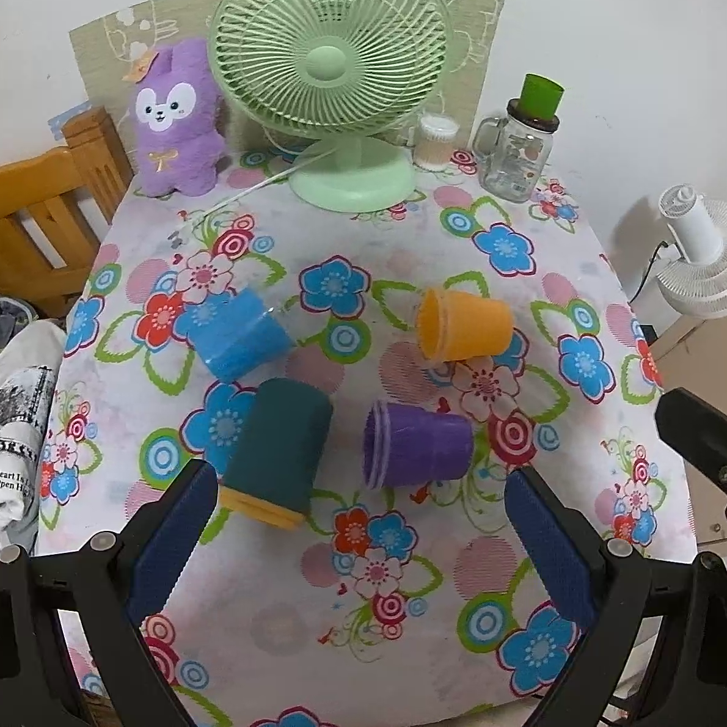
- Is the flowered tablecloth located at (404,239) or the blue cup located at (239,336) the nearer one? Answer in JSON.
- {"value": "blue cup"}
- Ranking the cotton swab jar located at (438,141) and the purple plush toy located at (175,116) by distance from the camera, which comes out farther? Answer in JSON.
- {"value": "cotton swab jar"}
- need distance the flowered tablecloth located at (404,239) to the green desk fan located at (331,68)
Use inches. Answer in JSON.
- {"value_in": 8.8}
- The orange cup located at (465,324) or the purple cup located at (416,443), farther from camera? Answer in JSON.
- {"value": "orange cup"}
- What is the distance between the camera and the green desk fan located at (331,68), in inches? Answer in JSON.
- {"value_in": 9.4}
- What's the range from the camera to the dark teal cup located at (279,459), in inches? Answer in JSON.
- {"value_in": 10.0}
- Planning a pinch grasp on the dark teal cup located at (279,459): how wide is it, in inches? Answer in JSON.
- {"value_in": 2.5}
